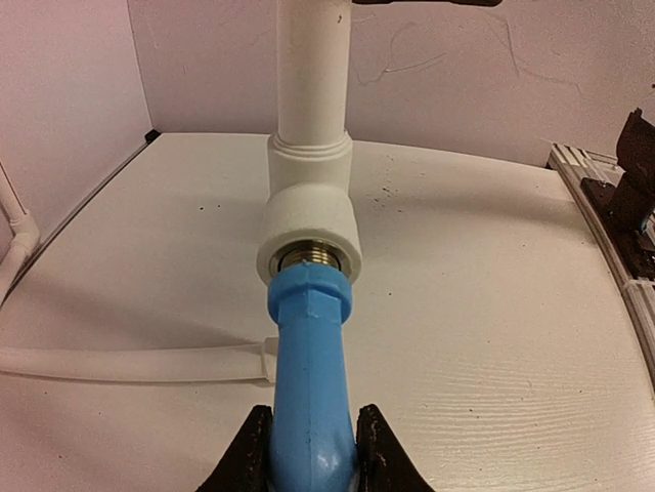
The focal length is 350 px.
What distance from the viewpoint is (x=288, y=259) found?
0.120m

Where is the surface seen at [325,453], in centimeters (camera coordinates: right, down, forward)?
(0.2, 4.8, 6.8)

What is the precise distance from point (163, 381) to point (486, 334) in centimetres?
27.2

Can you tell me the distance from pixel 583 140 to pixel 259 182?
0.544m

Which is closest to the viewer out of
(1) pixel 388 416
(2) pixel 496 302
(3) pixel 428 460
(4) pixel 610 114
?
(3) pixel 428 460

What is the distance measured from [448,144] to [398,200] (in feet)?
0.634

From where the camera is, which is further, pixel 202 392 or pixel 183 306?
pixel 183 306

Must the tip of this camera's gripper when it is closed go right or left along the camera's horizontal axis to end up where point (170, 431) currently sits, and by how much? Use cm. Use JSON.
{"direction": "left", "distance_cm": 11.0}

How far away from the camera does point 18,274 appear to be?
0.324 m

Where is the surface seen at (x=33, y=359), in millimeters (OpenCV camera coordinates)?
(-261, 109, 231)

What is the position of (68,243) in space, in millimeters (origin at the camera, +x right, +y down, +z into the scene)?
(-323, 5, 370)

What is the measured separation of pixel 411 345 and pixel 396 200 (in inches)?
7.88

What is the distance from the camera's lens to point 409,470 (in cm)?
5.9

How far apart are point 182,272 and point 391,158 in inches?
12.86

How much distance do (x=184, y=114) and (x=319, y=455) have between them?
0.638 metres

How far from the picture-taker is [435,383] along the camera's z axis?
0.241m

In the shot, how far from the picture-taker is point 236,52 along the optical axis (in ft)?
1.630

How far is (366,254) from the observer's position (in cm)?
34.7

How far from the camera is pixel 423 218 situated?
0.388 meters

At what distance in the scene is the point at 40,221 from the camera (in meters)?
0.380

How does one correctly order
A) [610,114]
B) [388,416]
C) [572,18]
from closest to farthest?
[388,416] → [572,18] → [610,114]

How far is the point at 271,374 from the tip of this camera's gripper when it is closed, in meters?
0.160

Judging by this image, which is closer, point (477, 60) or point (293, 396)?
point (293, 396)

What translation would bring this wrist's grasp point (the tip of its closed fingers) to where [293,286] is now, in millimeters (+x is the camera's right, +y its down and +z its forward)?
(-8, -37, 14)

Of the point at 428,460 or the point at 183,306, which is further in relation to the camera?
the point at 183,306

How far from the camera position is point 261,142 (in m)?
0.537

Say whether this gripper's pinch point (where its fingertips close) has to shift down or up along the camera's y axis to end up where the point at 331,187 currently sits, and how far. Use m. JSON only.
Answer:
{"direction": "up", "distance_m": 0.072}
